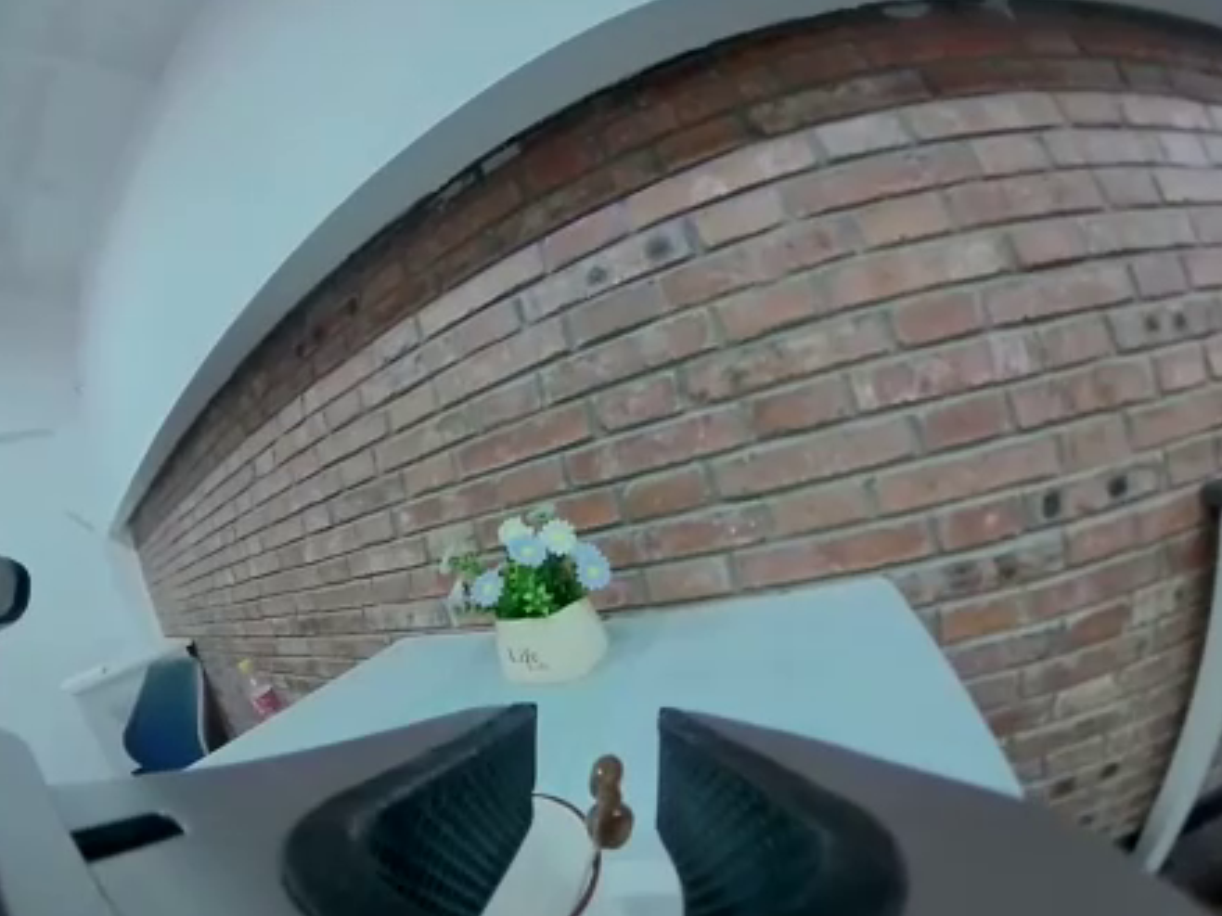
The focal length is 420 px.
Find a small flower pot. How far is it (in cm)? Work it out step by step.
Location: (566, 644)
Edges: (502, 659), (604, 632)
Apparent size = √((604 − 502)² + (659 − 632)²) = 106 px
Physical size ≈ 11.6 cm
Distance = focal length × physical size ÷ apparent size = 420 × 11.6 ÷ 106 = 46.0 cm
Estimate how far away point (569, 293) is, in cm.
50.5
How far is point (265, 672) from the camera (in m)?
1.105
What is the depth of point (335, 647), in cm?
87.6
